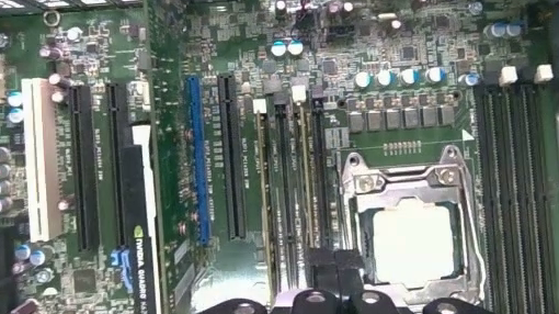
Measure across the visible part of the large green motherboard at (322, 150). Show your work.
True size ~ 28.1 cm
Edge pixels: (57, 171), (552, 132)
Size in the image = sqrt((552 - 57)**2 + (171 - 132)**2) = 497 px
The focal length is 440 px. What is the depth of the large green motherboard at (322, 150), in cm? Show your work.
Distance from the camera = focal length * true size / size in the image = 440 * 28.1 / 497 = 24.9 cm
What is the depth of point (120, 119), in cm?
23.8
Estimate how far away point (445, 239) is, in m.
0.238
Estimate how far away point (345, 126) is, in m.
0.246
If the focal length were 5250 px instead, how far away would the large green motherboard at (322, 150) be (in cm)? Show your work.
Distance from the camera = focal length * true size / size in the image = 5250 * 28.1 / 497 = 296.8 cm
